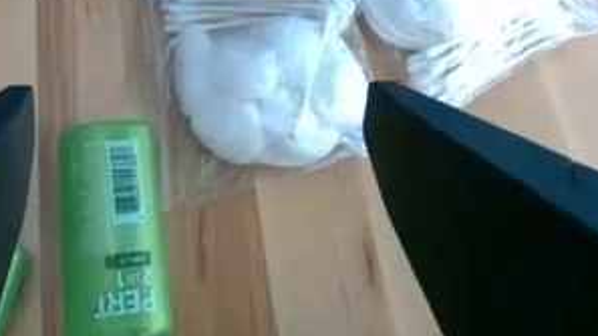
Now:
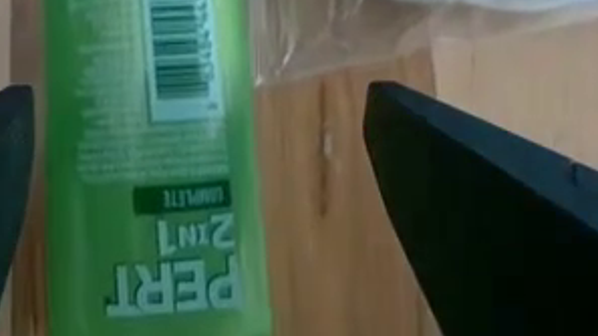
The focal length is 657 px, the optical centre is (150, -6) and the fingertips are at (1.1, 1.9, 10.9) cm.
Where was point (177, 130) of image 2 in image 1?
[125, 228]
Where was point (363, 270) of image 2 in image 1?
[223, 307]
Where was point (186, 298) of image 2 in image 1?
[130, 307]
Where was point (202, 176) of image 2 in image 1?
[137, 249]
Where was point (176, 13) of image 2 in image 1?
[123, 173]
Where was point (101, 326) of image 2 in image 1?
[91, 322]
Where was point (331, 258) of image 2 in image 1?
[207, 300]
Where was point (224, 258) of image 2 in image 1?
[148, 289]
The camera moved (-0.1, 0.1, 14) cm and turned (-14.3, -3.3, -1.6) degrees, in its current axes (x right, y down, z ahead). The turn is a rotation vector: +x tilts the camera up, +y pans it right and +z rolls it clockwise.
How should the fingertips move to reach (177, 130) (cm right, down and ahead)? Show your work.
Same point in image 1: (125, 228)
Lens distortion: small
Without the rotation = (125, 228) rotated by (14.3, 3.3, 1.6) degrees = (159, 55)
Shift in y = 55 − 130 = -75 px
Pixels from centre = 55 − (-6) = 61 px
Depth = (focal length × move down − pixels from centre × move ahead) ÷ shift = (657 × 0.1 − 61 × 14) ÷ (-75) = (65.7 − 854) ÷ (-75) = -788.3 ÷ (-75) = 10.5 cm
Right of the camera = (x − centre x) × depth ÷ focal length = (177 − 150) × 10.5 ÷ 657 = 0.4 cm
Down from the camera = (y − centre y) × depth ÷ focal length = (130 − (-6)) × 10.5 ÷ 657 = 2.2 cm
Offset = (right, down, depth) − fingertips = (0.4, 2.2, 10.5) − (1.1, 1.9, 10.9) = (-0.7, 0.3, -0.4) cm
If I closed now, would that point be between the fingertips? yes
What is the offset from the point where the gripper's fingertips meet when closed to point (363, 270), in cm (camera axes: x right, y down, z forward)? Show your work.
Same point in image 1: (223, 307)
Lens distortion: small
Without the rotation = (223, 307) rotated by (14.3, 3.3, 1.6) degrees = (248, 127)
Shift in y = 127 − 270 = -143 px
Pixels from centre = 127 − (-6) = 133 px
Depth = (focal length × move down − pixels from centre × move ahead) ÷ shift = (657 × 0.1 − 133 × 14) ÷ (-143) = (65.7 − 1862) ÷ (-143) = -1796.3 ÷ (-143) = 12.6 cm
Right of the camera = (x − centre x) × depth ÷ focal length = (363 − 150) × 12.6 ÷ 657 = 4.1 cm
Down from the camera = (y − centre y) × depth ÷ focal length = (270 − (-6)) × 12.6 ÷ 657 = 5.3 cm
Offset = (right, down, depth) − fingertips = (4.1, 5.3, 12.6) − (1.1, 1.9, 10.9) = (3.0, 3.4, 1.7) cm
If I closed now, would that point be between the fingertips? no
